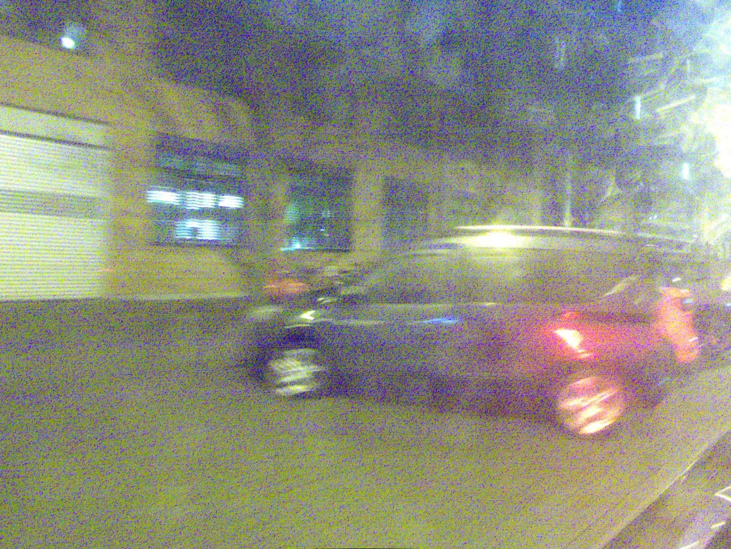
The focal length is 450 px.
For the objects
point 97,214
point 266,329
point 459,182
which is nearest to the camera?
point 266,329

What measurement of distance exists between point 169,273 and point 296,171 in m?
4.50

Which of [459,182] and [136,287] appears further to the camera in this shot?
[459,182]

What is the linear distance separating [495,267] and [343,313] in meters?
1.53

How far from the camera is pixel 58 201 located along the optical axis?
9.51m

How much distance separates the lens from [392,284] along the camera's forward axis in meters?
4.46

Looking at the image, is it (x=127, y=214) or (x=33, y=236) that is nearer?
(x=33, y=236)

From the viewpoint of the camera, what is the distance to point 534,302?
13.5 feet

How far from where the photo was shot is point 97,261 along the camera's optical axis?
999 cm

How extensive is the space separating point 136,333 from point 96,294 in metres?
3.93

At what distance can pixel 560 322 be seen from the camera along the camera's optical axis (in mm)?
4062

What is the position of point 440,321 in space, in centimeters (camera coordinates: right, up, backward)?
(71, -43, -430)

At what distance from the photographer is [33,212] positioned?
9234mm

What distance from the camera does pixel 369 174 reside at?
14721 millimetres

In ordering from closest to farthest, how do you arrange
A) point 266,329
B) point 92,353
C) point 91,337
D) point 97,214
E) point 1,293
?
point 266,329
point 92,353
point 91,337
point 1,293
point 97,214

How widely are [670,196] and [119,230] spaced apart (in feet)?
113

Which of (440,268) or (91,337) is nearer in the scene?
(440,268)

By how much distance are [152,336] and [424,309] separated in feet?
14.9

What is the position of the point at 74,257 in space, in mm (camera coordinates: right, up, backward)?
(-6223, 353, -9705)

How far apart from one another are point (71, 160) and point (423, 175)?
10.8 m

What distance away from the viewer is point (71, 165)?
31.5 feet

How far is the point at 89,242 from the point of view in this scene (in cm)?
988

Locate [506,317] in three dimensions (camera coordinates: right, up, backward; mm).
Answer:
(1294, -377, -4160)
